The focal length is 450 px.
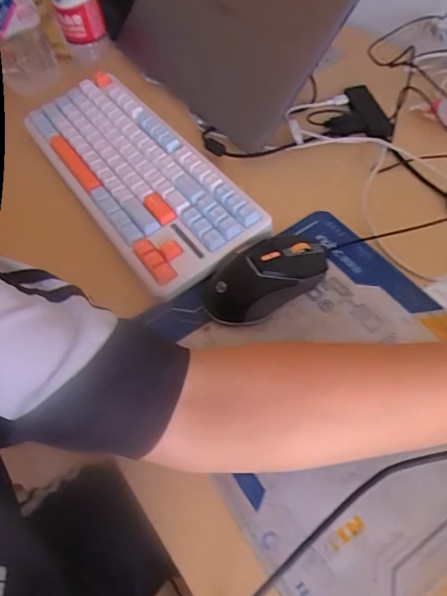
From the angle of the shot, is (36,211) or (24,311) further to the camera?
(36,211)

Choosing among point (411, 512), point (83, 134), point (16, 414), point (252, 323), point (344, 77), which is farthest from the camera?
point (344, 77)

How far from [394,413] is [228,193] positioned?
0.27 m

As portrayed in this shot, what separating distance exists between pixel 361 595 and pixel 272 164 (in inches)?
16.61

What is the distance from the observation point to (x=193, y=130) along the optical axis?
1.877 ft

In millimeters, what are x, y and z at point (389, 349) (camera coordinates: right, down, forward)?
(102, 31, 276)

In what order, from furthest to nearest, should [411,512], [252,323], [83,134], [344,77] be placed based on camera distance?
[344,77] → [83,134] → [252,323] → [411,512]

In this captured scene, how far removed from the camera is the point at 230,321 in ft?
1.31

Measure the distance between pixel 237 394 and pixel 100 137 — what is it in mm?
402

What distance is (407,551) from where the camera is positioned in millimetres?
294

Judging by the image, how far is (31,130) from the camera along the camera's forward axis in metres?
0.59

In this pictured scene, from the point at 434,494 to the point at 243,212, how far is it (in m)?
0.28

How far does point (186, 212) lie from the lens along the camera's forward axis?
0.45m

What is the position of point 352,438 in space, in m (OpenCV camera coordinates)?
(0.077, 0.083, 0.266)

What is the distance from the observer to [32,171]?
0.59 metres

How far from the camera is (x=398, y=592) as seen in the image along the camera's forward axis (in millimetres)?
283

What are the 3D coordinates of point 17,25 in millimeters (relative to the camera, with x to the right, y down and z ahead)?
(-278, -367, 606)

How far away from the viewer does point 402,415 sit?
25.9 centimetres

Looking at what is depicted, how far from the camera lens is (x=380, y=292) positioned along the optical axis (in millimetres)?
409

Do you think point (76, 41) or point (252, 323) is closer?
point (252, 323)

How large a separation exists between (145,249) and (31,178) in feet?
0.87

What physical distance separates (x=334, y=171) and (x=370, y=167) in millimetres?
40

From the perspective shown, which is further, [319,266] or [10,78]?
[10,78]
